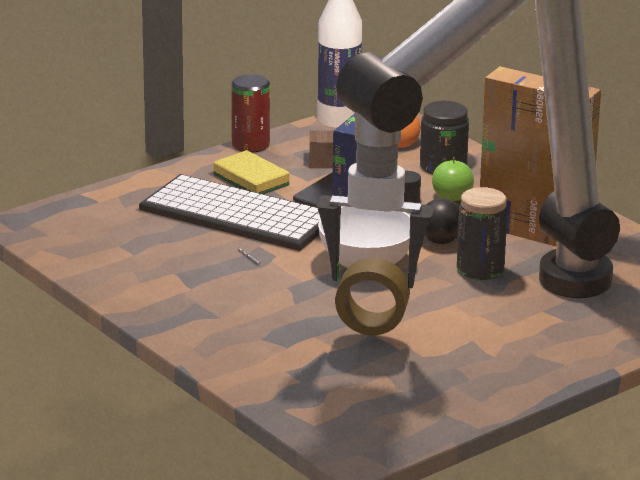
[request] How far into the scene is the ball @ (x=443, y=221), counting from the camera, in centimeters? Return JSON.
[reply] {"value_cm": 369}
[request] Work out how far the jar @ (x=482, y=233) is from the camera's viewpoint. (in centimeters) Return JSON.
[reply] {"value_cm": 358}
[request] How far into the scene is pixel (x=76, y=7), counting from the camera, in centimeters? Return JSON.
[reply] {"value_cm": 674}
